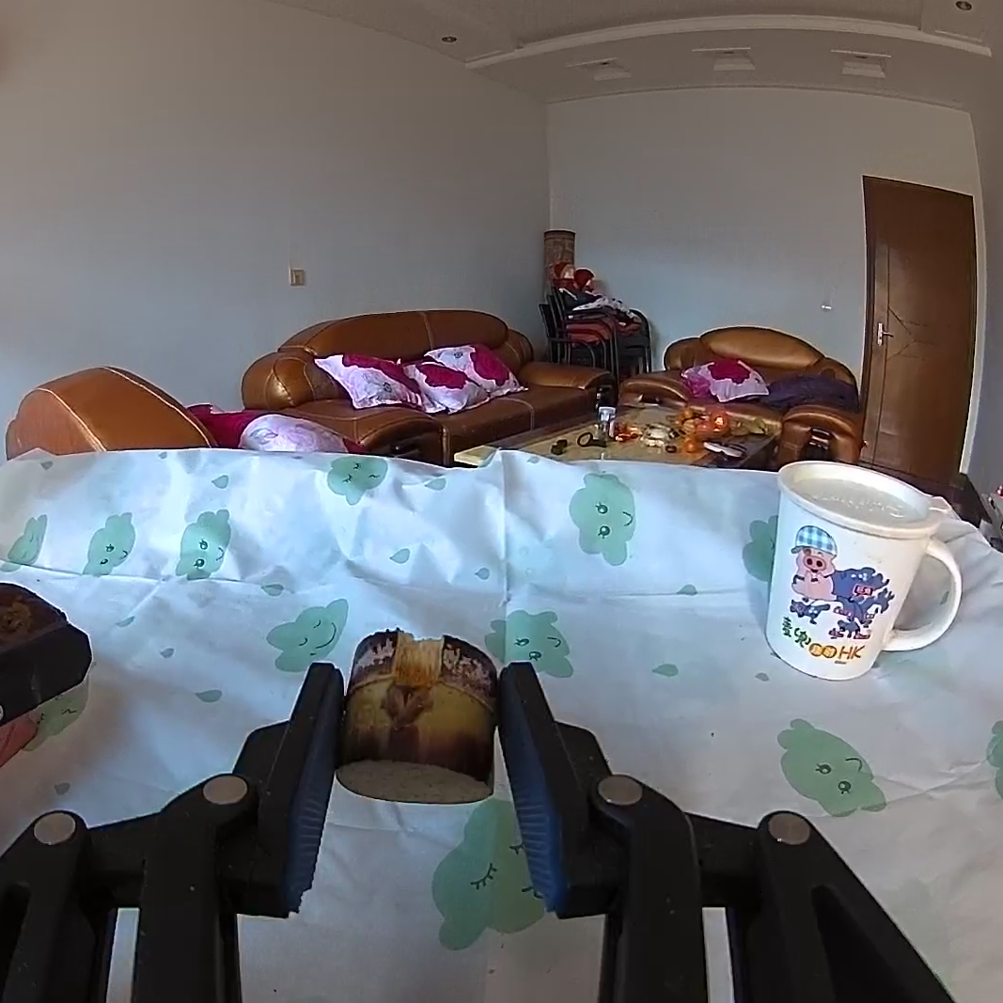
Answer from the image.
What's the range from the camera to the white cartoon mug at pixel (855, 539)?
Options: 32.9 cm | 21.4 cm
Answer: 21.4 cm
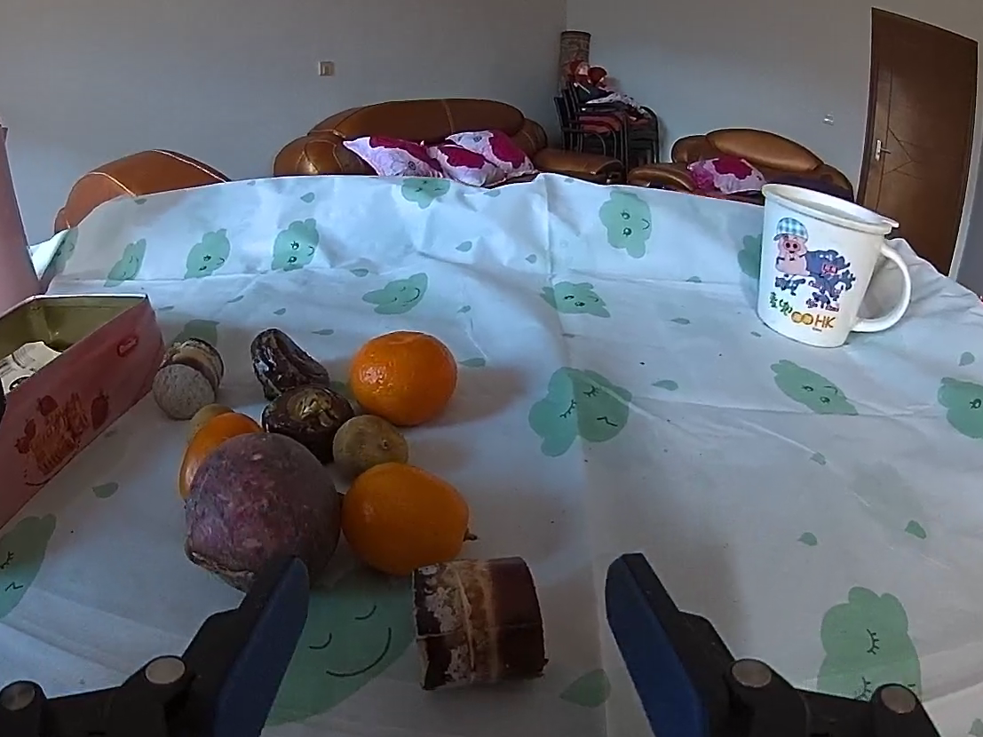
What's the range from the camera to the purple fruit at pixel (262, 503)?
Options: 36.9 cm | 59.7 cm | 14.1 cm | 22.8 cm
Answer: 14.1 cm
